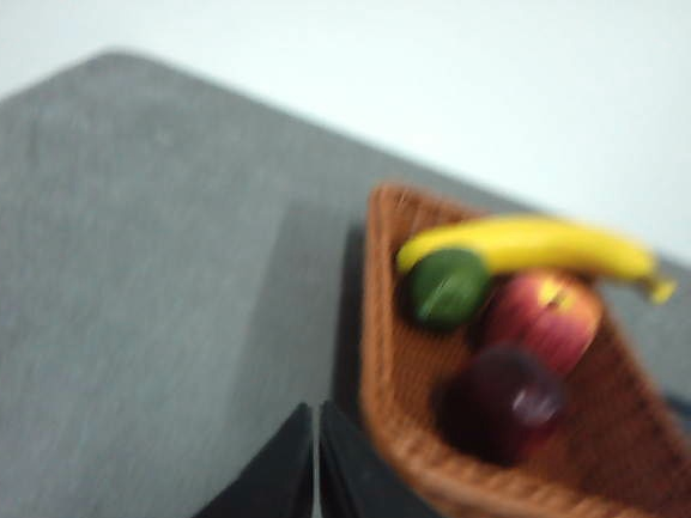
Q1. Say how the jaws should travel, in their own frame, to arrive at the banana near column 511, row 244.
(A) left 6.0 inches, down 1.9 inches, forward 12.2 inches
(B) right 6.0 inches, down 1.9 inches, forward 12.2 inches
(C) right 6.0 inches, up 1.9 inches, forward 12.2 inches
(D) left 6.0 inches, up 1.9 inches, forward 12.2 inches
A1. (B) right 6.0 inches, down 1.9 inches, forward 12.2 inches

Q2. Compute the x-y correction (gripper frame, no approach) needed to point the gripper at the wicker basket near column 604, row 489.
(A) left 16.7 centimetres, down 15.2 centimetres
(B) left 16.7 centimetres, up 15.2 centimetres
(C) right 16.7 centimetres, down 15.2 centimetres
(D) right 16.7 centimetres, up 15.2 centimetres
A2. (C) right 16.7 centimetres, down 15.2 centimetres

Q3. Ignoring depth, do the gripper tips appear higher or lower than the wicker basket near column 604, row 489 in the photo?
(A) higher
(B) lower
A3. (A) higher

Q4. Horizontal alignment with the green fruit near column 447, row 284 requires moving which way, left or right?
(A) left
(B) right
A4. (B) right

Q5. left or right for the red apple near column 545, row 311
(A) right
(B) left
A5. (A) right

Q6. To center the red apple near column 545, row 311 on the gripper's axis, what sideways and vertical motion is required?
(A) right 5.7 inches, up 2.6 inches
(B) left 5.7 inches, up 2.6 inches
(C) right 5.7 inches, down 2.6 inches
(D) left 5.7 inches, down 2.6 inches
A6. (C) right 5.7 inches, down 2.6 inches

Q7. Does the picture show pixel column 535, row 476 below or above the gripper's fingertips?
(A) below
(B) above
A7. (A) below

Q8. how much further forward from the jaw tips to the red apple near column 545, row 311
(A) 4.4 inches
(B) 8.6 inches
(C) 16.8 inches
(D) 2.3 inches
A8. (B) 8.6 inches

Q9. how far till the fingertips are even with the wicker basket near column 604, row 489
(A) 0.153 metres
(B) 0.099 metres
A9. (A) 0.153 metres

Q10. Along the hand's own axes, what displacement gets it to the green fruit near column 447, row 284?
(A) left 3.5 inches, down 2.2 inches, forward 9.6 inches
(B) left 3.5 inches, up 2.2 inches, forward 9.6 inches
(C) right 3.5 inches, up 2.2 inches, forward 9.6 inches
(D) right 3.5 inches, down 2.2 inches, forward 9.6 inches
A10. (D) right 3.5 inches, down 2.2 inches, forward 9.6 inches

